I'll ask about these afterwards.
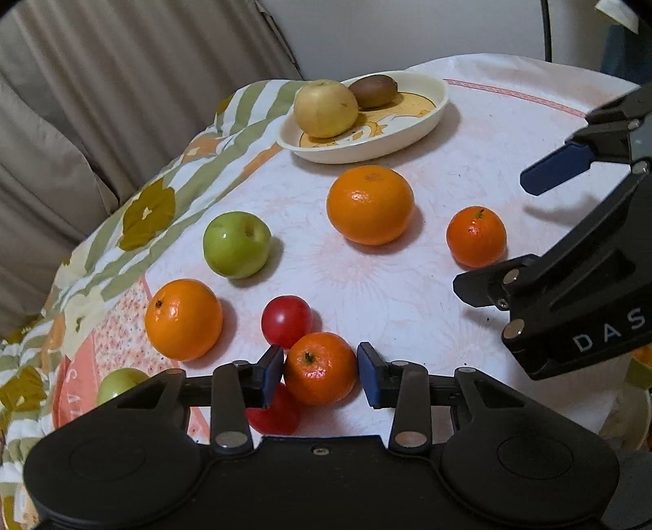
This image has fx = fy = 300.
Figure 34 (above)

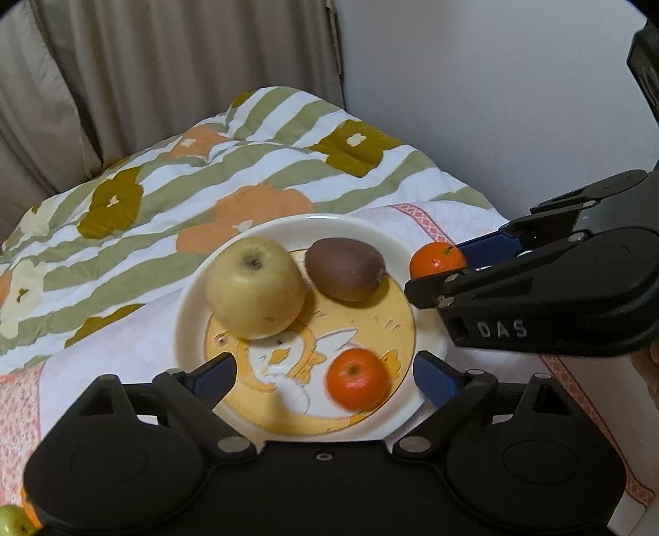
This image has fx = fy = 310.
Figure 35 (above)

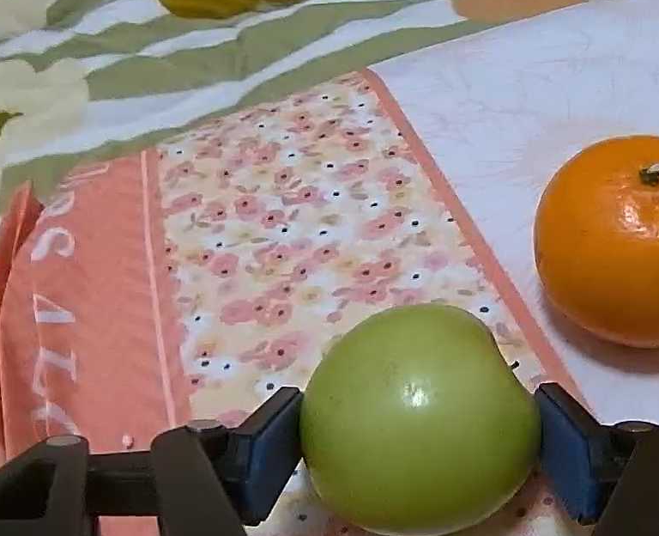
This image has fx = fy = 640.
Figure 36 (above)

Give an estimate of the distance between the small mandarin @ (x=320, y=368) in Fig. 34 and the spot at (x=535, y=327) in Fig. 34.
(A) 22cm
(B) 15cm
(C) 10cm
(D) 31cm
C
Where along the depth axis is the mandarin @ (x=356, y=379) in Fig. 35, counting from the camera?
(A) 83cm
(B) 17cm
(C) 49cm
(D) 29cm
B
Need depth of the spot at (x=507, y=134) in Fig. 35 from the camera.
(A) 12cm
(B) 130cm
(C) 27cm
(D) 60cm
D
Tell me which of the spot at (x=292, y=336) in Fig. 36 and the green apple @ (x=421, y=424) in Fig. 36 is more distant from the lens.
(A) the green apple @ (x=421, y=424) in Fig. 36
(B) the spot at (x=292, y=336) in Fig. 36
B
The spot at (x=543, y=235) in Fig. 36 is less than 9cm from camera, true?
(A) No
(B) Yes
A
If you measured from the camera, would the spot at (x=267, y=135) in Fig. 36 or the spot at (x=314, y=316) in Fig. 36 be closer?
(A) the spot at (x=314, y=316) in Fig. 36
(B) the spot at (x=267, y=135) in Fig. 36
A
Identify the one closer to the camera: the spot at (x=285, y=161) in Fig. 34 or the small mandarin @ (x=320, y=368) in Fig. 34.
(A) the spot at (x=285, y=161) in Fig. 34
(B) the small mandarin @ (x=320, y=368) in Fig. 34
B
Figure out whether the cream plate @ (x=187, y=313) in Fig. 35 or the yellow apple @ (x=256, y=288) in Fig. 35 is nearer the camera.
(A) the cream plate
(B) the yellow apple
B
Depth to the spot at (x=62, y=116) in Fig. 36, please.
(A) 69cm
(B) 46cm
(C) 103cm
A
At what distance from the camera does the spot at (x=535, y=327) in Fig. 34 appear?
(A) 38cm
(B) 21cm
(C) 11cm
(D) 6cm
D
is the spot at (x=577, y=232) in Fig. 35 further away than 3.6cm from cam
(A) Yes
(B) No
A
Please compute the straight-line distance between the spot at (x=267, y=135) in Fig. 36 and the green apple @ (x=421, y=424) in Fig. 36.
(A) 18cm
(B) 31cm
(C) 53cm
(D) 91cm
A
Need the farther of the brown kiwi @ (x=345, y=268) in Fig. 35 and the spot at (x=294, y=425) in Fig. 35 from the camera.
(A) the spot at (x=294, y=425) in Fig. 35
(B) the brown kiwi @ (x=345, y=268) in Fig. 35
B
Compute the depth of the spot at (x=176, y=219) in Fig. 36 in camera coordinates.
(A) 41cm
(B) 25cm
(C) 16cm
B
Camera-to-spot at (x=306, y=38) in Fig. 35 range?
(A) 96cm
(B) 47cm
A
